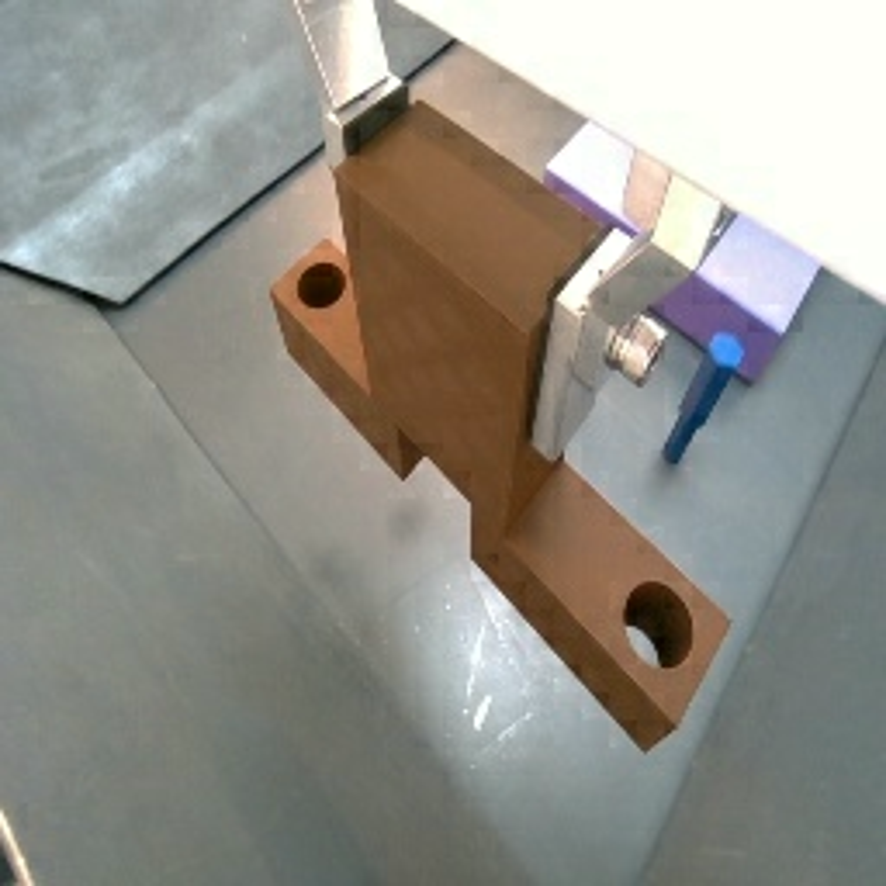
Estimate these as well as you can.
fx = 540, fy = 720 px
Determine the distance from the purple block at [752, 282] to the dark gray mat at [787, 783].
Just about 11.4 inches.

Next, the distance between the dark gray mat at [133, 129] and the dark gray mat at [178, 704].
I'd say 17.4 inches.

